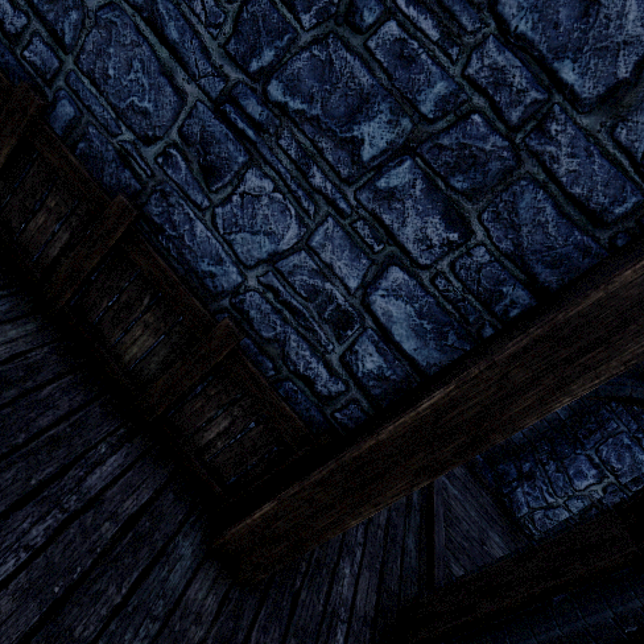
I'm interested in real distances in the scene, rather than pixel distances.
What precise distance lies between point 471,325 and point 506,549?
5.43 meters

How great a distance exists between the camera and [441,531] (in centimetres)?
519

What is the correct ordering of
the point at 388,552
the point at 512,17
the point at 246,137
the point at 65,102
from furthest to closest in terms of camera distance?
the point at 388,552 → the point at 65,102 → the point at 246,137 → the point at 512,17

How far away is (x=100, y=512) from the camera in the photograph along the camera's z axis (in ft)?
8.17

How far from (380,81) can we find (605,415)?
291 inches

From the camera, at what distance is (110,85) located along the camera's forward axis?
2.38m

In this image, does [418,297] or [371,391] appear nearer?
[418,297]

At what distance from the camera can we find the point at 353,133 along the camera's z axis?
2145 mm

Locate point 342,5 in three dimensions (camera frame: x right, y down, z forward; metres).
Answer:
(0.10, -1.58, 1.97)

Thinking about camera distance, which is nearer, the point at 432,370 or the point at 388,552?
the point at 432,370

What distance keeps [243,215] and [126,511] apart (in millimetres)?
1910

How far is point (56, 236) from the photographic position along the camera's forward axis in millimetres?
2779

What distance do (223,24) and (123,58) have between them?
671 mm

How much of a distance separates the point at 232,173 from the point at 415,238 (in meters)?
1.10

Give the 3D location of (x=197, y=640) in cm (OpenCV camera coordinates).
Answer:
(-71, 177, 251)

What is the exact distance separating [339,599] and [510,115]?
141 inches

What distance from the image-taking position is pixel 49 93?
249cm

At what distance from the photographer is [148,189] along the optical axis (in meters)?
2.52

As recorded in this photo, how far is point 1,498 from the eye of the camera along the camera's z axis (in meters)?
2.15

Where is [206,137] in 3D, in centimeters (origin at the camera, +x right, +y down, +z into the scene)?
(-67, -108, 234)

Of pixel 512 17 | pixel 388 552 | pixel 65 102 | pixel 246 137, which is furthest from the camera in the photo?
pixel 388 552

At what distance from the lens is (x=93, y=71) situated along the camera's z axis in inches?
93.7

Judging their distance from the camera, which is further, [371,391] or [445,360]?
[371,391]
